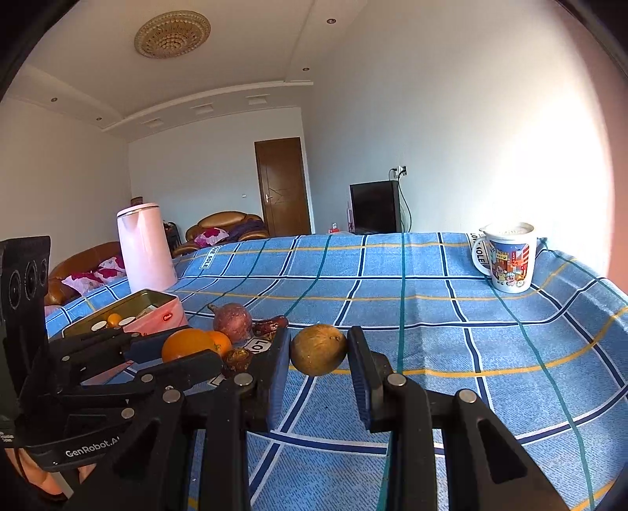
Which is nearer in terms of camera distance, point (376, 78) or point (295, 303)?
point (295, 303)

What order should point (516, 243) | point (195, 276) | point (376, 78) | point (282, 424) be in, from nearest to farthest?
point (282, 424)
point (516, 243)
point (195, 276)
point (376, 78)

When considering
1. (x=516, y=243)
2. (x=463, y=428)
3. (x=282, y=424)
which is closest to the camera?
(x=463, y=428)

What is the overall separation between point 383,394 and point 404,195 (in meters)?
1.856

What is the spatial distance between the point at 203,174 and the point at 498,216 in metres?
4.436

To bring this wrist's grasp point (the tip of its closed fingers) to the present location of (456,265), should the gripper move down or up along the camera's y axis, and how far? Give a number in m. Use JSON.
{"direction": "up", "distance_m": 0.045}

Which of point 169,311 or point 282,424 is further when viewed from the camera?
point 169,311

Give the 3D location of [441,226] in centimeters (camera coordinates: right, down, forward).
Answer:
(79.7, -28.2, 138.1)

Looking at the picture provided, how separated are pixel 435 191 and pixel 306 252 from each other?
1.244 m

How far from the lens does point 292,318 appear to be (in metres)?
0.321

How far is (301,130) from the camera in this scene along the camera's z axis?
4.142m

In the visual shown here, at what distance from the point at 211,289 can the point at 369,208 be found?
169.9 cm

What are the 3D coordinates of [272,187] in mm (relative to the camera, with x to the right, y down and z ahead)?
(-840, -1573, 4322)

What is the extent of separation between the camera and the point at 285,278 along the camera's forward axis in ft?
1.522

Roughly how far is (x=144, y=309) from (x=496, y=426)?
0.506m

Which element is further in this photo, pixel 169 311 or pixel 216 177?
pixel 216 177

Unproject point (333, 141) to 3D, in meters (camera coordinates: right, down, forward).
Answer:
(0.217, -1.673, 2.815)

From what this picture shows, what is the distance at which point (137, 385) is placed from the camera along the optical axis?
0.273ft

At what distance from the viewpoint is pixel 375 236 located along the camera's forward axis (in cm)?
47.8

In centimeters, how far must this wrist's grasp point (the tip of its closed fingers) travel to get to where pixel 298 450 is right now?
8.7

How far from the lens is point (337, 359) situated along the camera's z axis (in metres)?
0.111

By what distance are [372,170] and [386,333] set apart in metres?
2.119

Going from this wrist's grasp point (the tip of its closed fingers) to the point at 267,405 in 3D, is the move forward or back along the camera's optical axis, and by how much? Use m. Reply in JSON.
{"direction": "back", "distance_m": 0.061}

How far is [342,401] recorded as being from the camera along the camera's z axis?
17.2cm

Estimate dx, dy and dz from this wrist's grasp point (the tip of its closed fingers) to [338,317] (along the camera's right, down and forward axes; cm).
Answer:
(2.7, 2.4, 18.0)

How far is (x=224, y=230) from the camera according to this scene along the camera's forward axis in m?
3.589

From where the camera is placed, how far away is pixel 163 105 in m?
2.538
